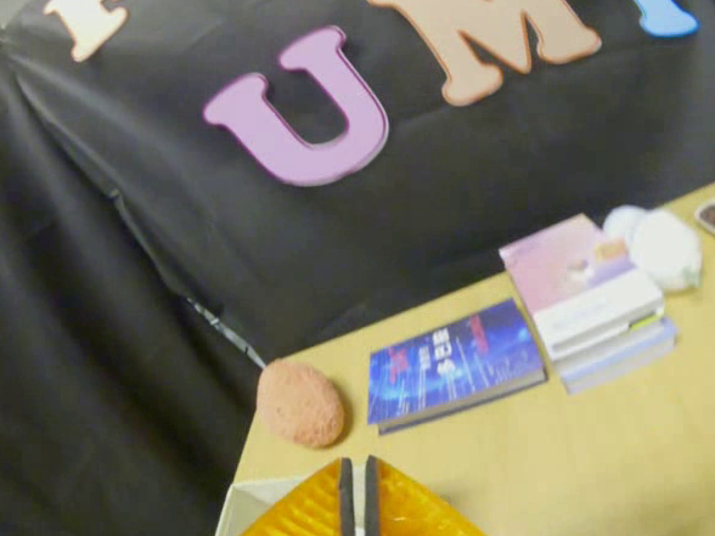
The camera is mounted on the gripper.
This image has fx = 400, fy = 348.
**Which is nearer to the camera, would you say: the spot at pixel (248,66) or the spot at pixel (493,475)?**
the spot at pixel (493,475)

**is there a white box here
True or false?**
true

